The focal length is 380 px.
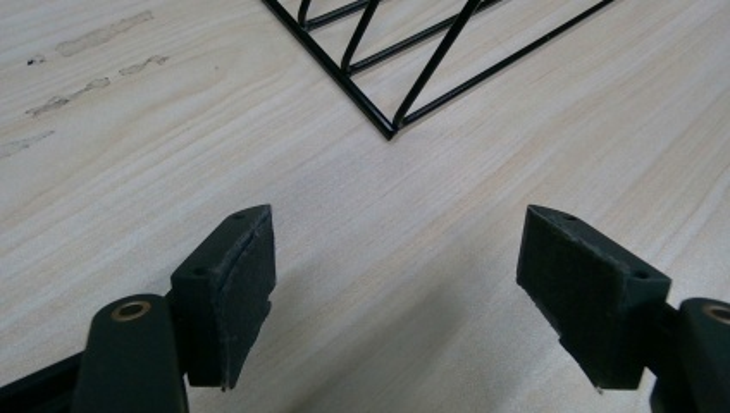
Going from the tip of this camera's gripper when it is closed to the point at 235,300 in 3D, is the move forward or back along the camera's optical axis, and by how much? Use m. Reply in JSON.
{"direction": "back", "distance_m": 0.042}

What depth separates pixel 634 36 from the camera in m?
0.188

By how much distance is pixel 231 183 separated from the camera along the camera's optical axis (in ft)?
0.437

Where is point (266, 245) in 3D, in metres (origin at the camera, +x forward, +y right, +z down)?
(0.088, -0.023, 0.009)

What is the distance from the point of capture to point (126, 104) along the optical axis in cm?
14.2

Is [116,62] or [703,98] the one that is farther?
[703,98]

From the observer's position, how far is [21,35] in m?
0.152

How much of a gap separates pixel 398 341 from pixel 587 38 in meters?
0.174

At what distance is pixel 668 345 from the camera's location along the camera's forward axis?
61 millimetres

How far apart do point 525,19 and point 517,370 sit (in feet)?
0.536

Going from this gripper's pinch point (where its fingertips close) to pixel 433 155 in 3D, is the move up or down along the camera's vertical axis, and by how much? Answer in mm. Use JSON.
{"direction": "up", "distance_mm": 27}

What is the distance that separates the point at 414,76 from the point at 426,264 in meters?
0.084

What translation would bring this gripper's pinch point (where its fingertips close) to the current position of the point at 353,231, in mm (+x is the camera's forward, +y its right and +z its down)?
(17, -14, 1)

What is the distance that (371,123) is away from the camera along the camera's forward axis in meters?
0.150

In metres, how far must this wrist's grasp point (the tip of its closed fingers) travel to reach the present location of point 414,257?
0.019

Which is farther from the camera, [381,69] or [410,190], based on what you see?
[381,69]

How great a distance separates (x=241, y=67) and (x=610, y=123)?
16.0cm

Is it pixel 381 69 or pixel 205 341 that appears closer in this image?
pixel 205 341

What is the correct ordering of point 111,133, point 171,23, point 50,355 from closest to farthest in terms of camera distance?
point 50,355
point 111,133
point 171,23

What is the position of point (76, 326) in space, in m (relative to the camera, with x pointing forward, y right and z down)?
(0.110, -0.086, 0.035)

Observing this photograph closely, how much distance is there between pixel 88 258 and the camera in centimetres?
11.8

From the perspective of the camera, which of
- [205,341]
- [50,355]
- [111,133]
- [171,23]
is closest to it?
[205,341]

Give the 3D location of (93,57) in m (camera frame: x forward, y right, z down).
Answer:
(0.150, -0.110, -0.061)

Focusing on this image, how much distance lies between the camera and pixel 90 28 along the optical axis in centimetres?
15.6

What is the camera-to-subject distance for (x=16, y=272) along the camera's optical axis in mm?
114

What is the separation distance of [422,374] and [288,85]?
0.119 m

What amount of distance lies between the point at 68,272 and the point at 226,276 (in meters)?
0.083
